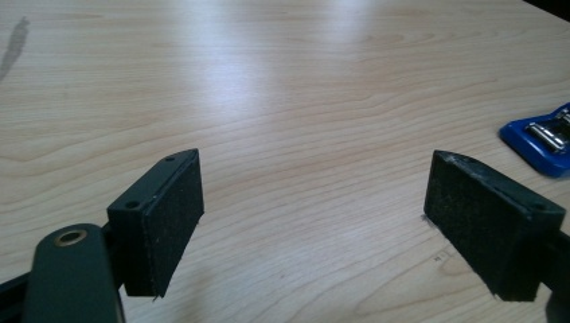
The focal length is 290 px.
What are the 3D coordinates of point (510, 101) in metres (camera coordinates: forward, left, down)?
(0.260, -0.204, -0.053)

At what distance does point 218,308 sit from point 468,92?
269 millimetres

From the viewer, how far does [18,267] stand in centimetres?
10.0

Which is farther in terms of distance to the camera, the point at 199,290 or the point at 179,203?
the point at 199,290

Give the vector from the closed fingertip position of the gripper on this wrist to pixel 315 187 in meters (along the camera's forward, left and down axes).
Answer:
(0.044, -0.006, 0.008)

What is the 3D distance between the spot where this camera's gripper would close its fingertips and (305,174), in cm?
4.9

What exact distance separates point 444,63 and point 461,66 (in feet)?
0.062

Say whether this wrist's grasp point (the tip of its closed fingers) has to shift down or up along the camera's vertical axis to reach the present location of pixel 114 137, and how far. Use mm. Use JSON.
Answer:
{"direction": "up", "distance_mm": 19}

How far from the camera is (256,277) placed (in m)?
0.119

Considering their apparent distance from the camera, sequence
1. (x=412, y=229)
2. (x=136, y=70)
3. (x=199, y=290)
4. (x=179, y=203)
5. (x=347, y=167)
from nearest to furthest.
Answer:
1. (x=179, y=203)
2. (x=199, y=290)
3. (x=412, y=229)
4. (x=347, y=167)
5. (x=136, y=70)

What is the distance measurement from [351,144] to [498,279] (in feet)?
0.399

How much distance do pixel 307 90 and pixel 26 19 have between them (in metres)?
0.222

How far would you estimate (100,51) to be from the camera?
209mm

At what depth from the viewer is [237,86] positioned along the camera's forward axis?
8.17 inches

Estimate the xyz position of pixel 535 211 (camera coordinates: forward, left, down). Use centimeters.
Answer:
(6.2, -5.4, 1.1)

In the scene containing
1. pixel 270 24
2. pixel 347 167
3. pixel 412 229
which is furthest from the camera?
pixel 270 24

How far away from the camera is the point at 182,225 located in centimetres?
8.5

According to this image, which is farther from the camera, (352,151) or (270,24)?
(270,24)

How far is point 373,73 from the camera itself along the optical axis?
25.4 centimetres

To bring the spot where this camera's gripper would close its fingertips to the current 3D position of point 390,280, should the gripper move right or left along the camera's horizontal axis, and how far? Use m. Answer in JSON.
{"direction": "right", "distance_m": 0.036}

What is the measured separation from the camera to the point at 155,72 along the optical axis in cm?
20.3

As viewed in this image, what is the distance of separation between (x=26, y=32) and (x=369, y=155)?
0.844 ft

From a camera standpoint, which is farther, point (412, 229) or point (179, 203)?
point (412, 229)

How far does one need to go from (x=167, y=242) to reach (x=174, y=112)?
0.121 metres

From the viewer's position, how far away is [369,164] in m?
0.175

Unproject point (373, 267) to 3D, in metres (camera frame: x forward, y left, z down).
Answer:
(0.131, -0.040, 0.048)

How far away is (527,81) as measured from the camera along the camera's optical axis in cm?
29.4
